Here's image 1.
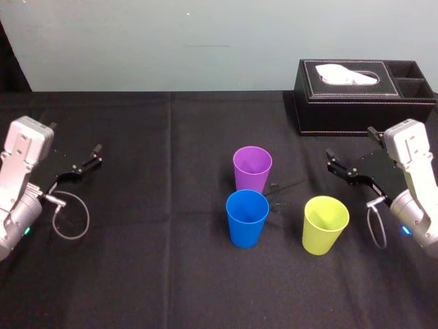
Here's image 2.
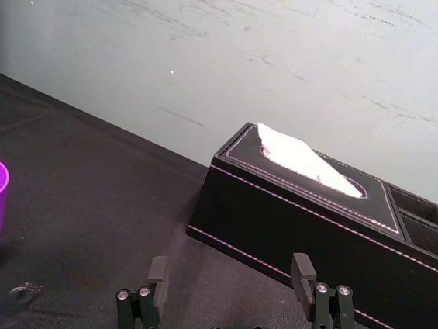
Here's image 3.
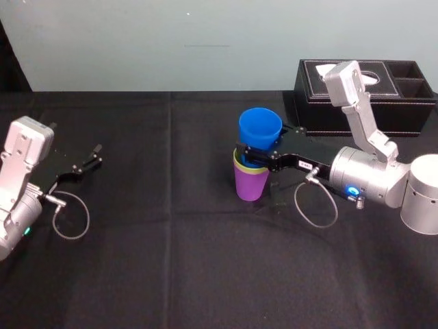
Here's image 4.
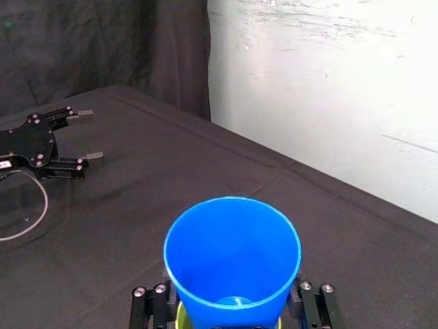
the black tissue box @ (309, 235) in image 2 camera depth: 266 mm.
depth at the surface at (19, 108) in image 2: 418 mm.
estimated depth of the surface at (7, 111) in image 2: 403 mm.
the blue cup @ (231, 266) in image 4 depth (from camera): 186 mm.
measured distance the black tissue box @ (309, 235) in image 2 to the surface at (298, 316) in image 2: 73 mm.
